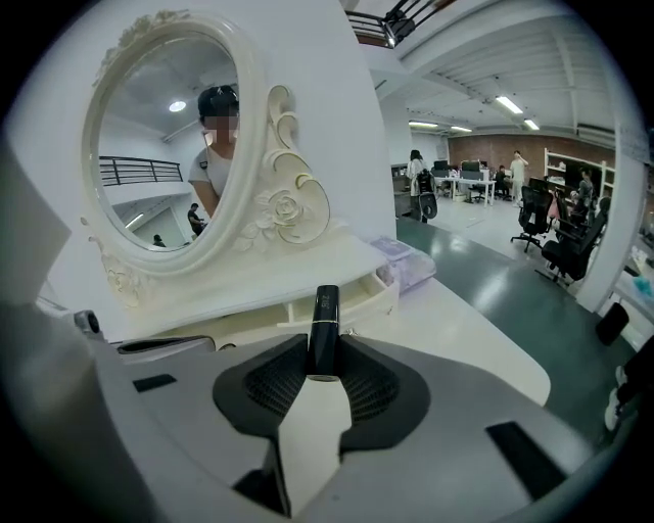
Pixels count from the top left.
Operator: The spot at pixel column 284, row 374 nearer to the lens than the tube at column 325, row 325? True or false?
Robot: True.
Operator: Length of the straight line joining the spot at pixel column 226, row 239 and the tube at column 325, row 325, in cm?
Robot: Roughly 26.2 cm.
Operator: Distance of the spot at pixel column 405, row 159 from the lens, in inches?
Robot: Roughly 117.0 in.
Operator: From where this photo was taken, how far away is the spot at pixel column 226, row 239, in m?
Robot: Roughly 0.268 m.
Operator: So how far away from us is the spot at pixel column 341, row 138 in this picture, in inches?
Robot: Roughly 10.8 in.
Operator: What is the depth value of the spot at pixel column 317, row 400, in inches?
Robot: Roughly 6.0 in.
